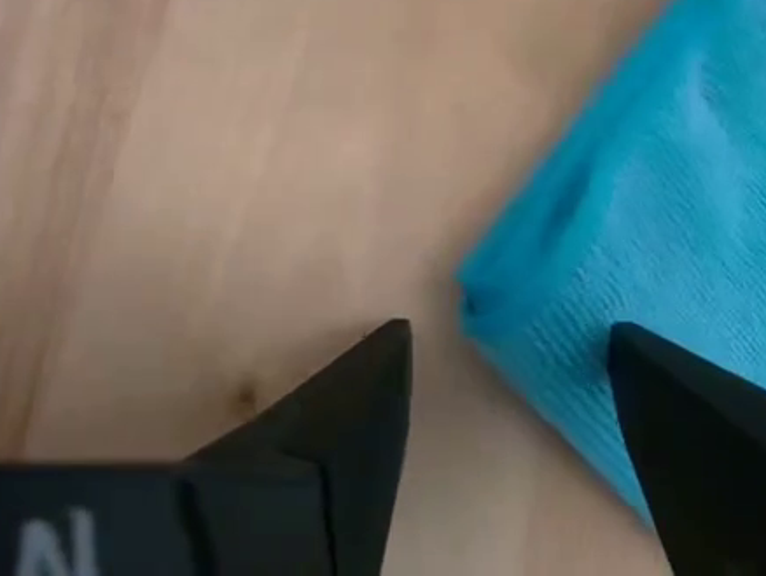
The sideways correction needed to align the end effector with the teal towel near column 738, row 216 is 0.061 metres right.
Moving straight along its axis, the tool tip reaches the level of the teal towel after 0.038 metres.
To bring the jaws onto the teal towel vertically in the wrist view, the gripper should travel 0.017 metres up.
